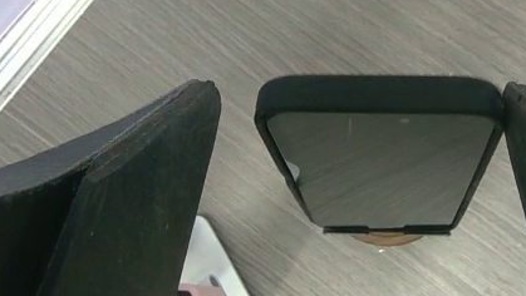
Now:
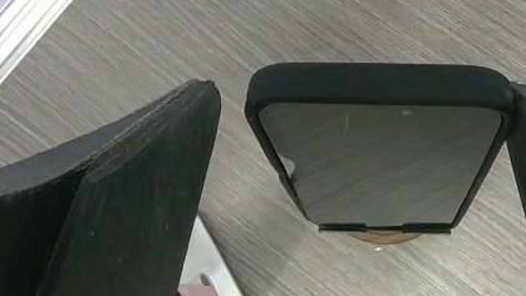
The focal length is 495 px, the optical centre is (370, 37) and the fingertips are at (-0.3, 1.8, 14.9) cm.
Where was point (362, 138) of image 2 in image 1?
[365, 144]
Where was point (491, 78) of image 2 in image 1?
[485, 88]
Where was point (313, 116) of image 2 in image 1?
[315, 125]
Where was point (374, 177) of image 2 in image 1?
[374, 181]
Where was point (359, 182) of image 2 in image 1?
[360, 186]
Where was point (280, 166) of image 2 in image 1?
[287, 171]
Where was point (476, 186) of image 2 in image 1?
[472, 189]
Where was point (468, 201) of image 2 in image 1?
[466, 203]
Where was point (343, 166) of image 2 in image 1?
[344, 171]
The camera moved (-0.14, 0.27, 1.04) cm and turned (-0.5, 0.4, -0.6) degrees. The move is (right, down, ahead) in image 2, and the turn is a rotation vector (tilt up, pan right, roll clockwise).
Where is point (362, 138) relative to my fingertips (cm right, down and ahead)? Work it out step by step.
In image 1: (365, 144)
Lens distortion: small
Without the rotation = (365, 144) rotated by (0.5, -0.4, 0.6) degrees = (360, 139)
Shift in x = 360 − 362 = -2 px, too small to triangulate
Depth by eye ≈ 14.6 cm
Right of the camera = (x − centre x) × depth / focal length = (362 − 370) × 14.6 / 495 = -0.2 cm
Down from the camera = (y − centre y) × depth / focal length = (138 − 37) × 14.6 / 495 = 3.0 cm
From the fingertips = (right, down, depth) − fingertips = (-0.2, 3.0, 14.6) − (-0.3, 1.8, 14.9) = (0.1, 1.2, -0.3) cm
Is that point where the fingertips would close? yes
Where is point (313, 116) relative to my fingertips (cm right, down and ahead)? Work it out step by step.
In image 1: (315, 125)
Lens distortion: small
Without the rotation = (315, 125) rotated by (0.5, -0.4, 0.6) degrees = (311, 120)
Shift in y = 120 − 116 = 4 px, too small to triangulate
Depth by eye ≈ 13.2 cm
Right of the camera = (x − centre x) × depth / focal length = (313 − 370) × 13.2 / 495 = -1.5 cm
Down from the camera = (y − centre y) × depth / focal length = (116 − 37) × 13.2 / 495 = 2.1 cm
From the fingertips = (right, down, depth) − fingertips = (-1.5, 2.1, 13.2) − (-0.3, 1.8, 14.9) = (-1.2, 0.3, -1.7) cm
Is that point where the fingertips would close? maybe
